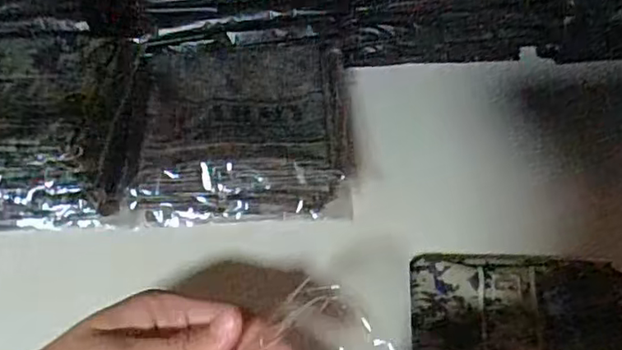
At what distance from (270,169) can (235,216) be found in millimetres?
47

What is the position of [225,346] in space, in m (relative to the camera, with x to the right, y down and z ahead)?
(-0.037, 0.074, 0.262)

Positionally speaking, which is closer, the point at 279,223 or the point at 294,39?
the point at 279,223

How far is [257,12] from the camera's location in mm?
439

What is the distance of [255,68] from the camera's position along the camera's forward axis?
1.395ft

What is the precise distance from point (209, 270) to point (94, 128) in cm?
11.0

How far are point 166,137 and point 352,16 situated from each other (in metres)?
0.165

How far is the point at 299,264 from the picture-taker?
38.1 centimetres

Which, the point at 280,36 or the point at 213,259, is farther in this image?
the point at 280,36

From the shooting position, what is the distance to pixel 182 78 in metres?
0.412

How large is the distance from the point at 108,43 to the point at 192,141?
10.5 centimetres

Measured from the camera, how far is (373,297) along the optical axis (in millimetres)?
365

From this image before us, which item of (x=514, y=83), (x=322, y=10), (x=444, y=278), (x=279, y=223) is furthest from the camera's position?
(x=514, y=83)

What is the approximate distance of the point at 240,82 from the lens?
416mm

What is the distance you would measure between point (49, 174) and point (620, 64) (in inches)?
16.44

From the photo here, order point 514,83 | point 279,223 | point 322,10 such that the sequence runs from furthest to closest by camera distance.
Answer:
point 514,83, point 322,10, point 279,223

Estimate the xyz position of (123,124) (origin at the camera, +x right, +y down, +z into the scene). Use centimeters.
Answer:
(-11.5, -3.1, 37.3)

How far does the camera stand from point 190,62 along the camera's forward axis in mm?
422

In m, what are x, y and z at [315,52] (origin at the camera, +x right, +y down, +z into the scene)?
(0.003, -0.087, 0.433)

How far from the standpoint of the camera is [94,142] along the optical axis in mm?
359

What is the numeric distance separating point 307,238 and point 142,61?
0.164m

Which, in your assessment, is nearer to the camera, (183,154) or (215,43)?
(183,154)

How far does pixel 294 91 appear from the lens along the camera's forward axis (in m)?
0.414
